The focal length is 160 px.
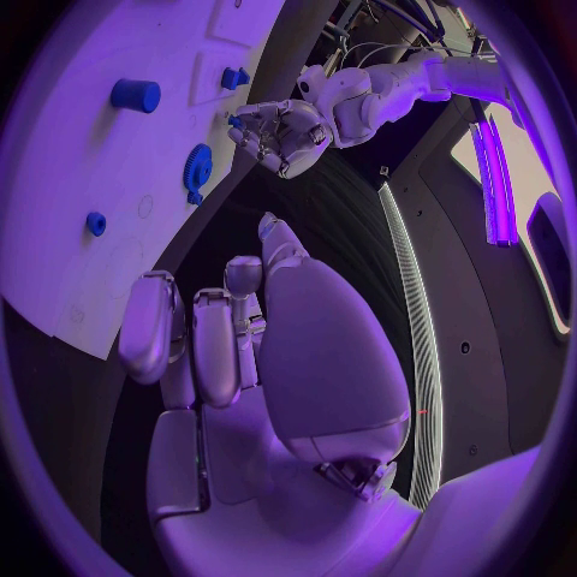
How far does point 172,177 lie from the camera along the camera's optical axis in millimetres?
203

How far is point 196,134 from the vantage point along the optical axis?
0.202m

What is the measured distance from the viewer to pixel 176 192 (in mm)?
232

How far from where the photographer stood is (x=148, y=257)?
0.225m

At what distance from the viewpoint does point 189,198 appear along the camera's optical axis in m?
0.272

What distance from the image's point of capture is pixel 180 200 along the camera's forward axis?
25.6 cm

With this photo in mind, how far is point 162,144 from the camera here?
0.486ft

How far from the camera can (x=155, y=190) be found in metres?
0.179

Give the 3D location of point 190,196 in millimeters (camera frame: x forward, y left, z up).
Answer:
(269, 184, 144)

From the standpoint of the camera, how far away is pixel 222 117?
0.245 meters
